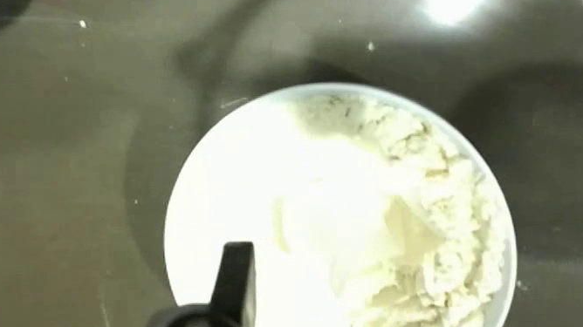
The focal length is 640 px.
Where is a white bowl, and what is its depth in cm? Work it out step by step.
Pixel: (506, 272)
Opposite edges: (190, 154), (510, 306)
Span in the image = √((510 - 190)² + (306 - 154)²) = 354 px
Real span ≈ 15.9 cm
Distance from the camera = focal length × real span / span in the image = 640 × 15.9 / 354 = 28.7 cm
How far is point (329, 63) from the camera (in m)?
0.342
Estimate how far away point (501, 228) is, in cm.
27.6
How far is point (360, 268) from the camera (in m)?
0.294
